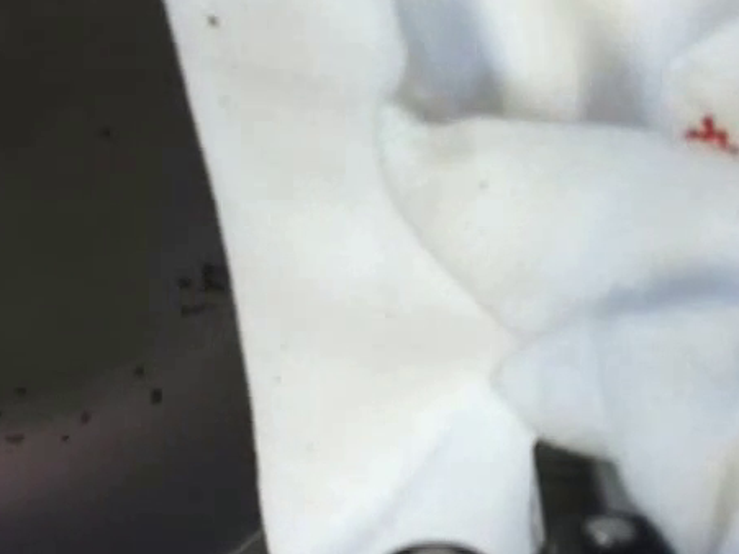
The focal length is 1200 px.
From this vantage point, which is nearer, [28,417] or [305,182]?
[305,182]

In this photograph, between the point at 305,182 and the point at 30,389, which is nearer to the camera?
the point at 305,182

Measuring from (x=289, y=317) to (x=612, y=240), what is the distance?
0.046m

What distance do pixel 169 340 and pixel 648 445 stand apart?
0.650 ft

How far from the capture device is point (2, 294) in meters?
0.320

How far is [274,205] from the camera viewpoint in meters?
0.160

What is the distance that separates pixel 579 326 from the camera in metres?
0.144

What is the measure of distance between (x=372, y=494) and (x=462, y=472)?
0.015 meters

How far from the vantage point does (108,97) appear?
0.283m

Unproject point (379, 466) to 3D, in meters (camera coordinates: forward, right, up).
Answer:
(0.163, 0.001, -0.026)

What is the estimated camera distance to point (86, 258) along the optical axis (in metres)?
0.308

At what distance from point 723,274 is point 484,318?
31 mm

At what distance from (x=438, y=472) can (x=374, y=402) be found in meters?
0.013

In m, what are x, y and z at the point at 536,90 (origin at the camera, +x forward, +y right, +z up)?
(0.155, 0.022, 0.024)

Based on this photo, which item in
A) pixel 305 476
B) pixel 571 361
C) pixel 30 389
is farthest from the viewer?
pixel 30 389

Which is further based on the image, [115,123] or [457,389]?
[115,123]

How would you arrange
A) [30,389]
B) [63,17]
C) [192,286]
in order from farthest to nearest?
1. [30,389]
2. [192,286]
3. [63,17]

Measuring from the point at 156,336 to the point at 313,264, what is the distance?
162 mm

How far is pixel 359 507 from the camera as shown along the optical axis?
16.5cm

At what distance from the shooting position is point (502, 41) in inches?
6.09

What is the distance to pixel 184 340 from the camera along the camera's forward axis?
31.1 centimetres

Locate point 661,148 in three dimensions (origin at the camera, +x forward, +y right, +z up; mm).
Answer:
(146, 36, 16)

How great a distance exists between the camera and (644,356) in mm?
136
